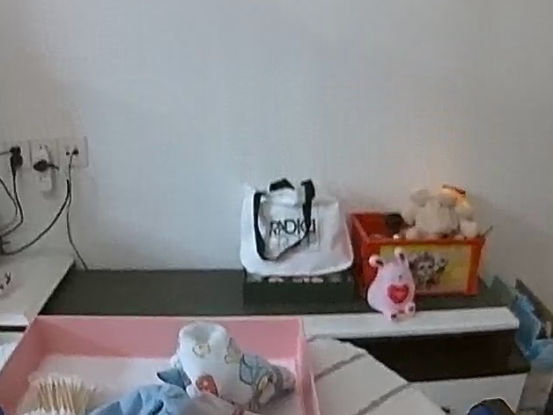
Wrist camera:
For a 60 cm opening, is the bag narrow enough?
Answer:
Yes
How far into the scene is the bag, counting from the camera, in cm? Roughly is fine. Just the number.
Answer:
139
